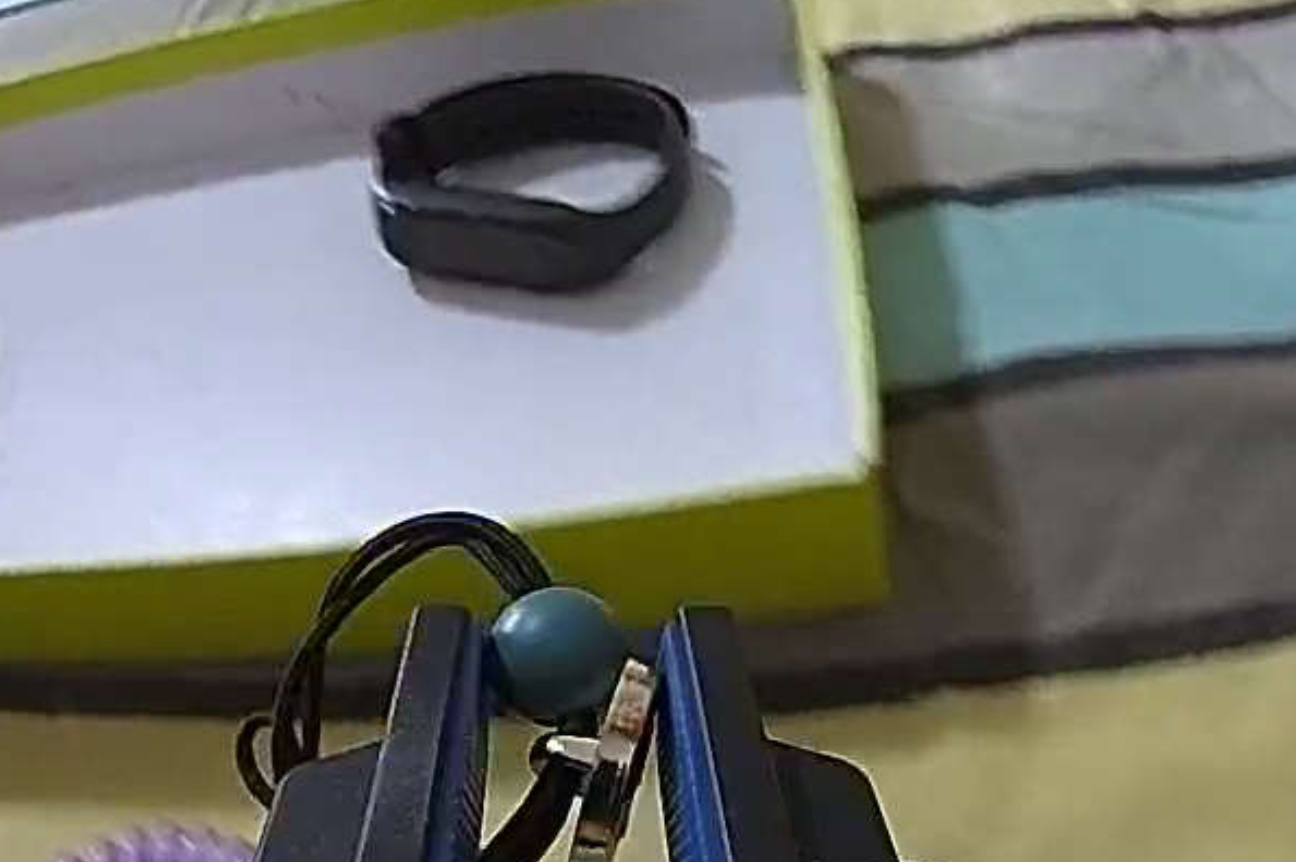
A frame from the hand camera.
> How much jaw opening does the teal bead located at <563, 656> require? Use a full sentence.
A grasp on the teal bead located at <563, 656> requires a jaw opening of about 1.3 cm.
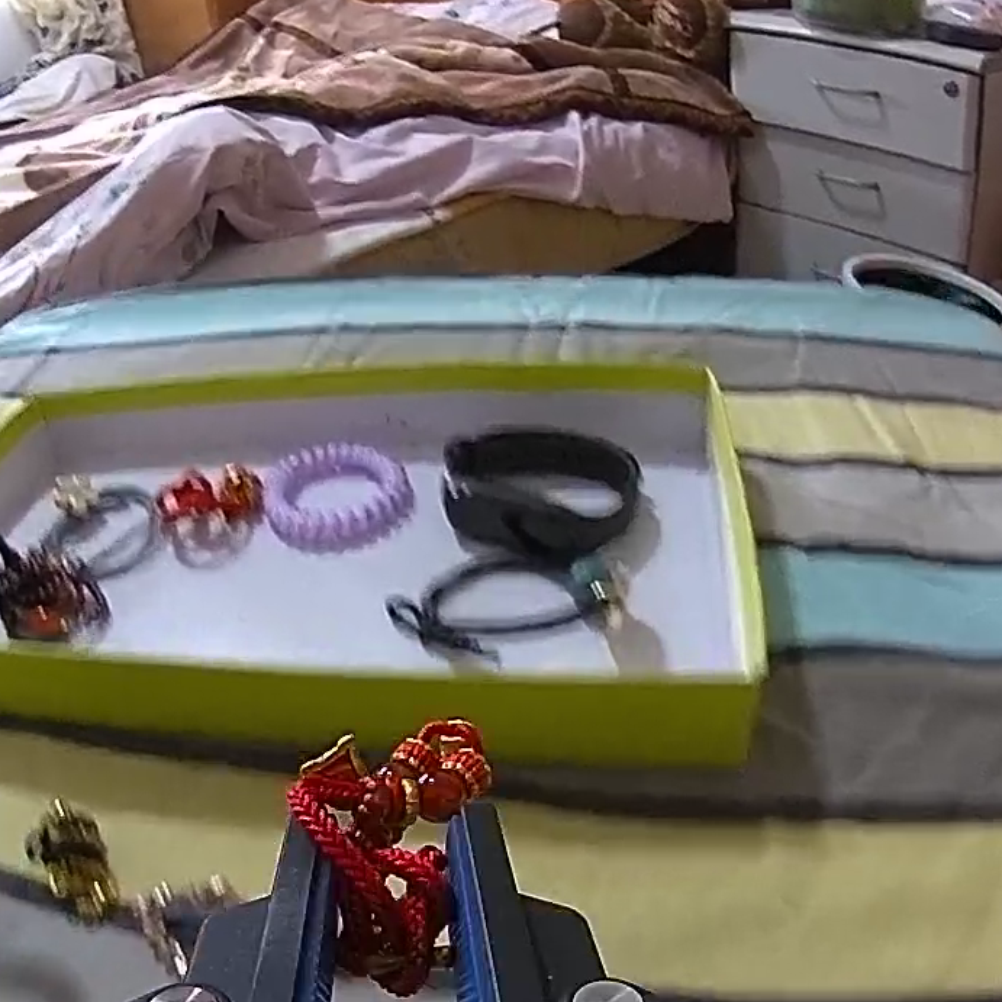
> How much jaw opening does the purple coil located at <321, 531> require? Use a full sentence.
A grasp on the purple coil located at <321, 531> requires a jaw opening of about 5.1 cm.
